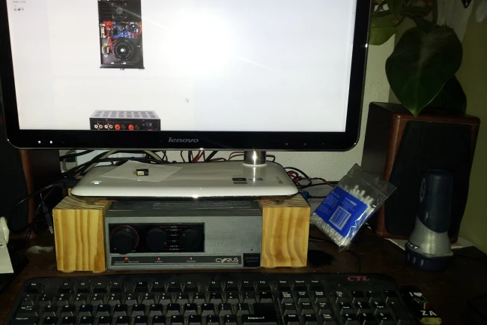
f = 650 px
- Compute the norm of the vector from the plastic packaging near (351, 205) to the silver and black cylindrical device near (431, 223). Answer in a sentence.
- The distance separating the plastic packaging near (351, 205) and the silver and black cylindrical device near (431, 223) is roughly 115 millimetres.
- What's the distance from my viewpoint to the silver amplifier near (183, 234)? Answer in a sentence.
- From the lens, the silver amplifier near (183, 234) is about 834 millimetres away.
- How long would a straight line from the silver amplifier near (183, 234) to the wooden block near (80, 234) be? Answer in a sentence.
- From the silver amplifier near (183, 234) to the wooden block near (80, 234) it is 134 millimetres.
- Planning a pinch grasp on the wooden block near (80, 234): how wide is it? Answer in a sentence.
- The breadth of the wooden block near (80, 234) is about 63 millimetres.
